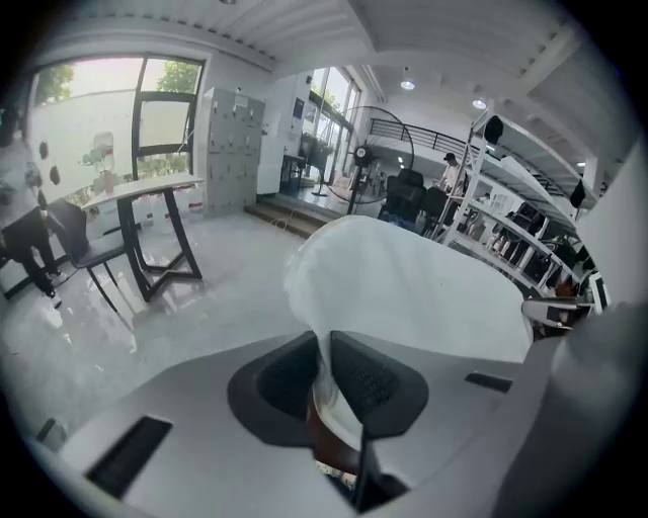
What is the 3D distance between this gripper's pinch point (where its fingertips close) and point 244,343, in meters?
1.007

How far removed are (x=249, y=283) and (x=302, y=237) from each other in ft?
3.646

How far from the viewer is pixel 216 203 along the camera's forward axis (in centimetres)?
217.7

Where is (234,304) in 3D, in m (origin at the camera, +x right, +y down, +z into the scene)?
(-0.685, 0.374, 1.043)

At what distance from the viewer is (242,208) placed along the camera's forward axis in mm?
2671

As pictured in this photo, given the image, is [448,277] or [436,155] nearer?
[448,277]

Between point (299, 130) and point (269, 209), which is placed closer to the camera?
point (269, 209)

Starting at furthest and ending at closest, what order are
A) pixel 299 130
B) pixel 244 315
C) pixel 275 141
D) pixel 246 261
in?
1. pixel 299 130
2. pixel 275 141
3. pixel 246 261
4. pixel 244 315

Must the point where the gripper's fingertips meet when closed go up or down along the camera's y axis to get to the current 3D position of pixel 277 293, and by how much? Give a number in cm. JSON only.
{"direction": "down", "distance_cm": 27.2}

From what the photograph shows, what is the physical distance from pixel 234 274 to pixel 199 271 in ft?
1.020

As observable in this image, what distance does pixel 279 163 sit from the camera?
285.6 cm

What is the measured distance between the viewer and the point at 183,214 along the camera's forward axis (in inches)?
72.12

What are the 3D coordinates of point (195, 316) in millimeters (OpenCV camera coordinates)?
(-913, 436, 862)

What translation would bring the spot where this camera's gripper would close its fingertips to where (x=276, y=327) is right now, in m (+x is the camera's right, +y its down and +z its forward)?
(-0.335, 0.445, 0.865)

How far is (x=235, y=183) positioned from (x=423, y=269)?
296.6 cm

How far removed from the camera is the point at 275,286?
1299mm

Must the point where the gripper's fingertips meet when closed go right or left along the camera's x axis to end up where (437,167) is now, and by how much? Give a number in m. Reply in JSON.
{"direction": "right", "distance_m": 5.961}

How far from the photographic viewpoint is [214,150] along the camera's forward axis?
5.582 feet

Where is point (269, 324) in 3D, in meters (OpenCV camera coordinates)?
(-0.380, 0.482, 0.983)

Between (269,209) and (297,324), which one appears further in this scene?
(269,209)

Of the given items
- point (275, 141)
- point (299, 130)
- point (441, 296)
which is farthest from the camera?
point (299, 130)

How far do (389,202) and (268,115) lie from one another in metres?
2.601

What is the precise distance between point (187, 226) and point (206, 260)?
1.103 meters

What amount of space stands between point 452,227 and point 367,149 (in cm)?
110.9

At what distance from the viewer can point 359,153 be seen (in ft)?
3.735

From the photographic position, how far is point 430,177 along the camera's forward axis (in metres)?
6.908

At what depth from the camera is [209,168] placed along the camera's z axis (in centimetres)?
178.9
